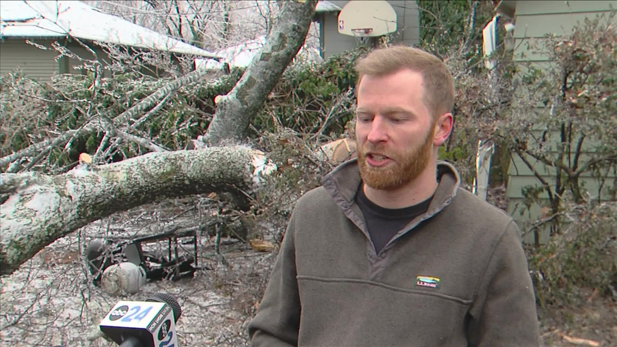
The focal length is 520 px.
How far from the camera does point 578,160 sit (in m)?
4.48

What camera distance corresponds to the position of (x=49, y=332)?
4.06m

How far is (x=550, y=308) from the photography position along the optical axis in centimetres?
409

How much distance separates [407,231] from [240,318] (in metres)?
2.85

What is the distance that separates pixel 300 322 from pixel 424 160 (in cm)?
64

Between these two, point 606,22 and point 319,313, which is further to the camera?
point 606,22

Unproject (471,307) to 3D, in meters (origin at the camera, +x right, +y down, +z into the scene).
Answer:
(0.46, 0.38, 1.44)

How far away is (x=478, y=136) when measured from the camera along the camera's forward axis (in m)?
4.01

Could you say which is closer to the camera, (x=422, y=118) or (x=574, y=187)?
(x=422, y=118)

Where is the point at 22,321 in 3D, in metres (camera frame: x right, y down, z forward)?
(-2.37, 1.22, 4.26)

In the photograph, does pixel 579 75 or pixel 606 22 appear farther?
pixel 606 22

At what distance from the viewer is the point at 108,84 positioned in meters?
6.43

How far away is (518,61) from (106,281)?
167 inches

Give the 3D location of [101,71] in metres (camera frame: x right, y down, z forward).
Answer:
(-1.97, -0.97, 4.90)

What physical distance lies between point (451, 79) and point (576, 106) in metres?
2.79

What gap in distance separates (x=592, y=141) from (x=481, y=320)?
3834 millimetres

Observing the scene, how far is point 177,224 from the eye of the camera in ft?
15.8

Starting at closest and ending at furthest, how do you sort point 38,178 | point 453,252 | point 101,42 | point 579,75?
point 453,252 < point 38,178 < point 579,75 < point 101,42

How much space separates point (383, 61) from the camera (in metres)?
1.56

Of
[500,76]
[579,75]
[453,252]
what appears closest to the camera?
[453,252]

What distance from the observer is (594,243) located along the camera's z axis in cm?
369

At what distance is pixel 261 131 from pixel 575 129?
3932 millimetres

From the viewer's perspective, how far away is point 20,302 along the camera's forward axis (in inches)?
172
